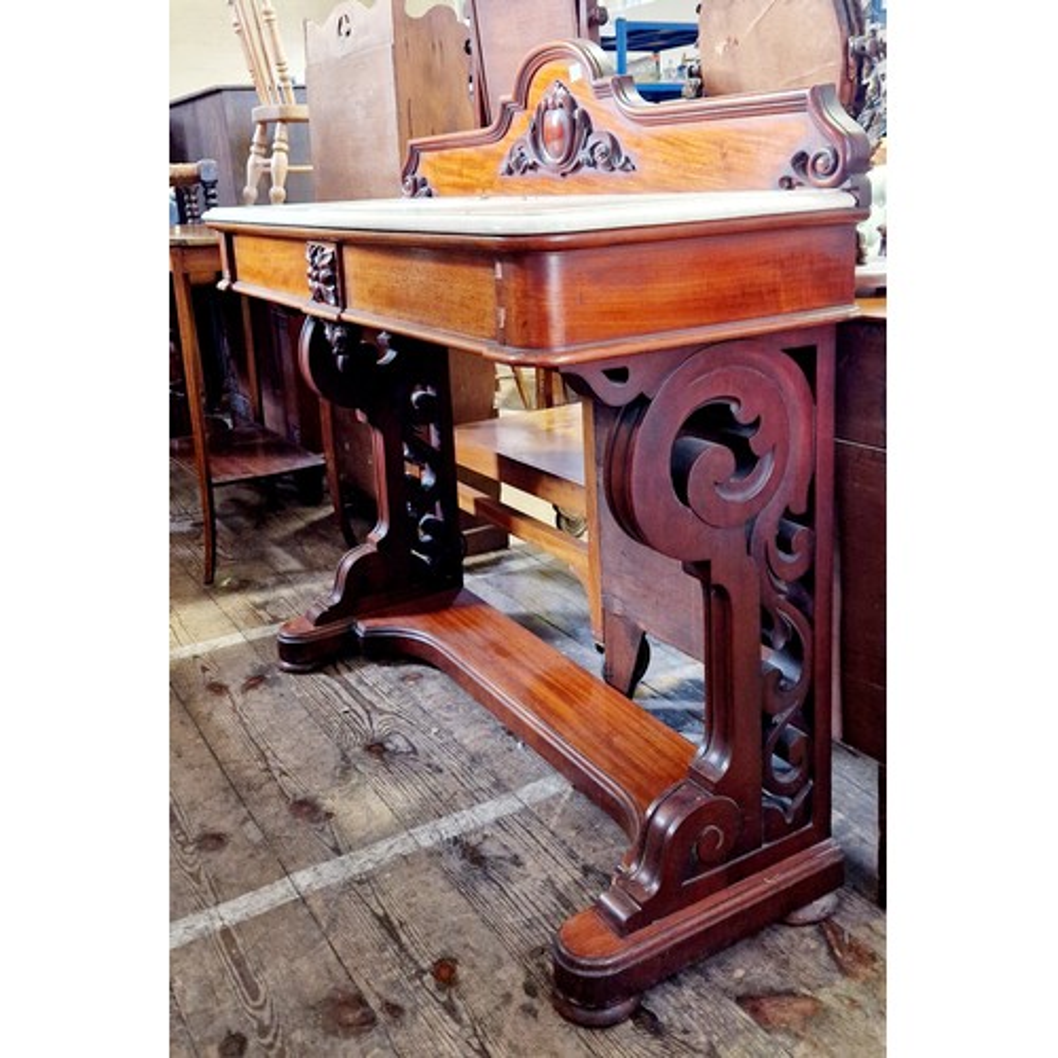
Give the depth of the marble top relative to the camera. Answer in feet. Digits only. 5.6
